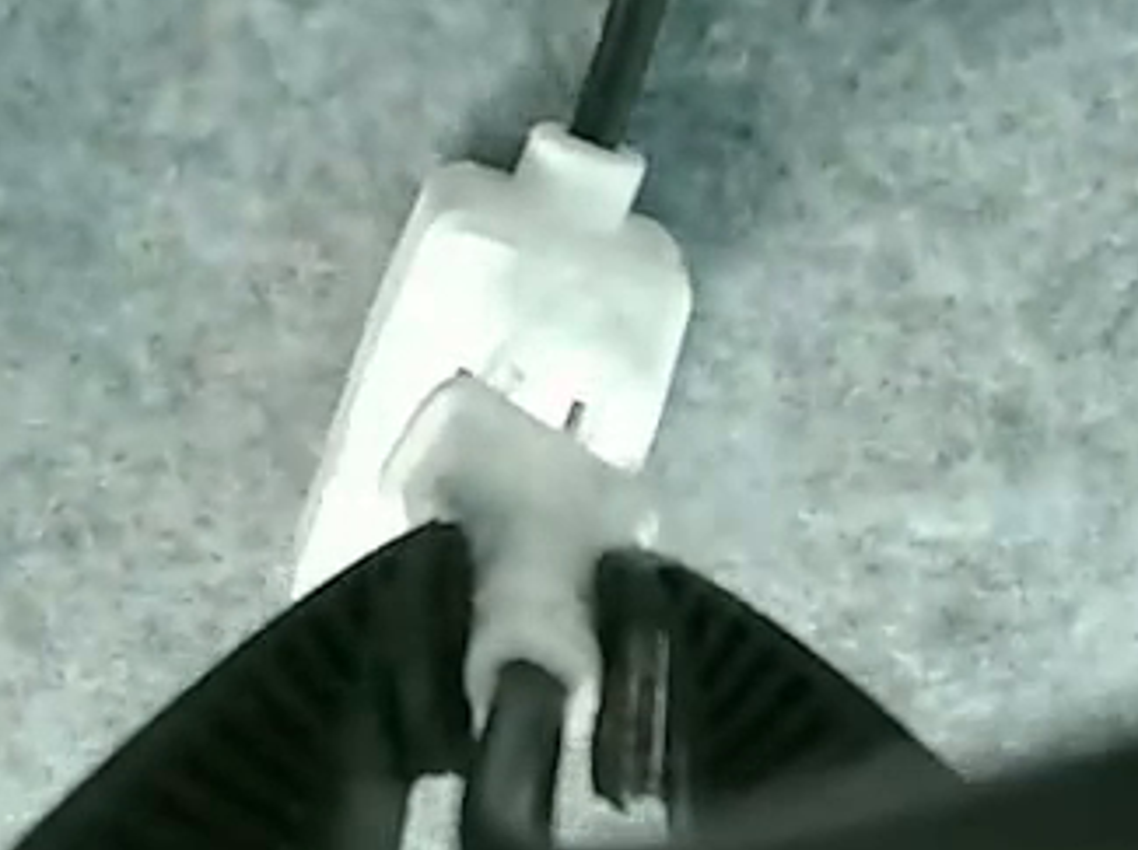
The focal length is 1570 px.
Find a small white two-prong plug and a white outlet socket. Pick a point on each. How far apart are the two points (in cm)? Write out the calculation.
Small white two-prong plug: pixel (505, 554), depth ≈ 12.3 cm
White outlet socket: pixel (519, 344), depth ≈ 14.4 cm
Difference in the image plane ≈ 1.5 cm
Depth difference = 14.4 − 12.3 = 2.1 cm
Straight-line distance = √(difference in the image plane² + depth difference²) = √(1.5² + 2.1²) = 2.6 cm
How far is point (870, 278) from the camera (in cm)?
17.0
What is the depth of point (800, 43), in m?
0.16
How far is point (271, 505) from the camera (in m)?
0.18
